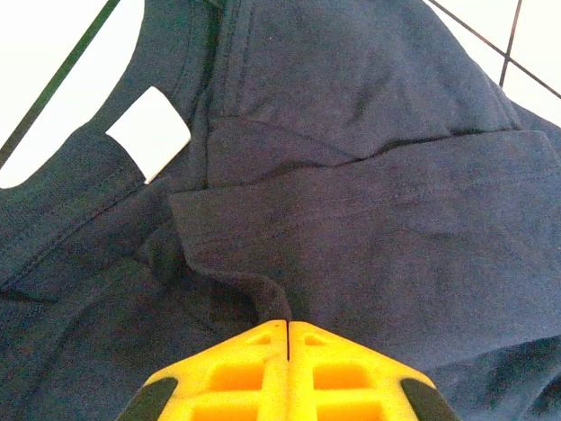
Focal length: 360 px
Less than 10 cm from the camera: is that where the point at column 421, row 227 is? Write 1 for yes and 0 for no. 0
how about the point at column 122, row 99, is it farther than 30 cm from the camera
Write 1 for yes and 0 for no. 0
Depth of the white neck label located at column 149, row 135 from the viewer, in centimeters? 13.8 cm.
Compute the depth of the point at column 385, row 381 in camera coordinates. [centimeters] 6.3 cm.
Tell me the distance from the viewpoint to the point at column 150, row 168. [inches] 5.3 in.
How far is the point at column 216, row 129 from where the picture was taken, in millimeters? 146 mm.
